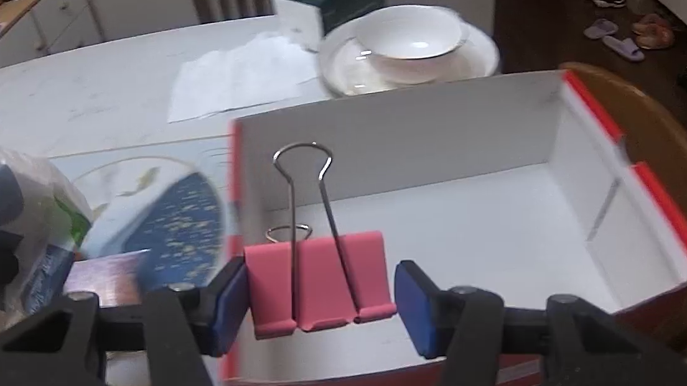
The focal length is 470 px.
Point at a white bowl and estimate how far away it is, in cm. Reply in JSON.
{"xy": [410, 42], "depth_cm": 49.3}
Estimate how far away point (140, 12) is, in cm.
138.6
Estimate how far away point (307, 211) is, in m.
0.418
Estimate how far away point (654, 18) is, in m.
1.939
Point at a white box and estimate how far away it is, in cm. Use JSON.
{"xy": [503, 182], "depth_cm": 41.4}
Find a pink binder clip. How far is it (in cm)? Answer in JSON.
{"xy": [310, 283], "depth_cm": 14.4}
